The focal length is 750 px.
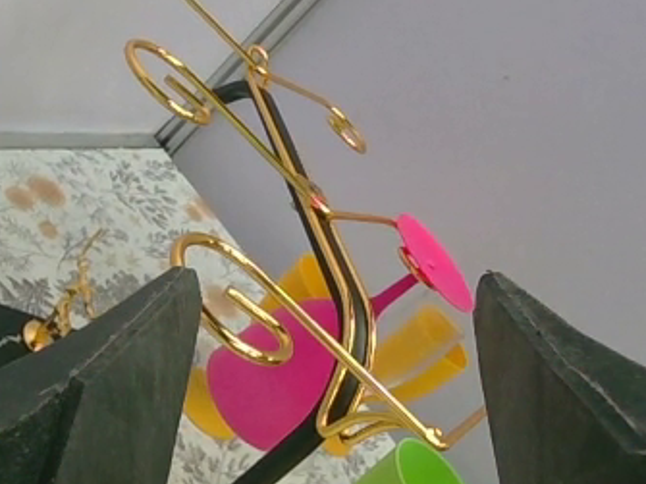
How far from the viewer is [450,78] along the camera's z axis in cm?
90.1

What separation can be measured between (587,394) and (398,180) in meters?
0.863

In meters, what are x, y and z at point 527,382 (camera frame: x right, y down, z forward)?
(0.029, 0.020, 0.108)

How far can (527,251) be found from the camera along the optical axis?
0.891 metres

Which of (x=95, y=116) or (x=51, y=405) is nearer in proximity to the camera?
(x=51, y=405)

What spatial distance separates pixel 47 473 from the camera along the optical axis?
80 millimetres

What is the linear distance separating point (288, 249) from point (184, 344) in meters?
0.865

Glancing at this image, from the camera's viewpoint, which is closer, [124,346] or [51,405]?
[51,405]

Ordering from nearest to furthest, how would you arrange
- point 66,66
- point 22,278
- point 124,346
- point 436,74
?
1. point 124,346
2. point 22,278
3. point 66,66
4. point 436,74

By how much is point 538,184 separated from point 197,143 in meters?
0.465

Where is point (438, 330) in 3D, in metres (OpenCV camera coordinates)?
(0.111, 0.084, 0.720)

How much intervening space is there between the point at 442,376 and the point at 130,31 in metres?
0.476

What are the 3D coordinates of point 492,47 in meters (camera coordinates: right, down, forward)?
(0.203, -0.233, 0.878)

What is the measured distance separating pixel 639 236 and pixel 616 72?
0.618 ft

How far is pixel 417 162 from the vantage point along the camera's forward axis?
0.929 m

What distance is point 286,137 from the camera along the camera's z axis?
43.9cm

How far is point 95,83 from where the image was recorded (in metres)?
0.815

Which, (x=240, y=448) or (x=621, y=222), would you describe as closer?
(x=240, y=448)

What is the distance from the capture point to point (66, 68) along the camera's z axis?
751 mm

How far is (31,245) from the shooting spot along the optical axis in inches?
26.13

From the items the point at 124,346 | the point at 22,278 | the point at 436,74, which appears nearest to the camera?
the point at 124,346

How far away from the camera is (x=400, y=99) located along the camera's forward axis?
0.928m
